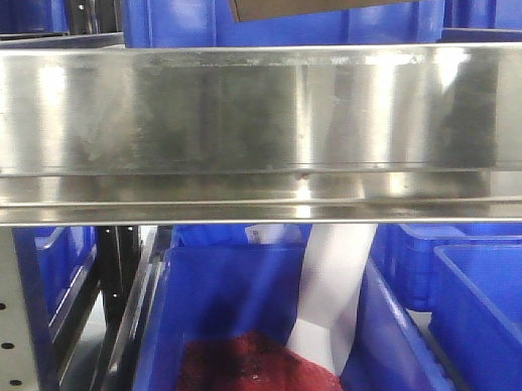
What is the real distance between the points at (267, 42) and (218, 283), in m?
0.52
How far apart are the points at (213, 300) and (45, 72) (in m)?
0.71
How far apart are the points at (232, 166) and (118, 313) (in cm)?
112.0
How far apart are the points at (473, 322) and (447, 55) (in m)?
0.67
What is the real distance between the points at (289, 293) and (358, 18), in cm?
54.2
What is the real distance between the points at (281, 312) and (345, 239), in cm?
18.6
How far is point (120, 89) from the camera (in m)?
0.26
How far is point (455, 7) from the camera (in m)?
0.65
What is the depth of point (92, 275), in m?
1.16
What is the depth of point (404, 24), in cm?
50.3
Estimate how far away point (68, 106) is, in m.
0.27
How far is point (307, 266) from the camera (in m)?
0.87
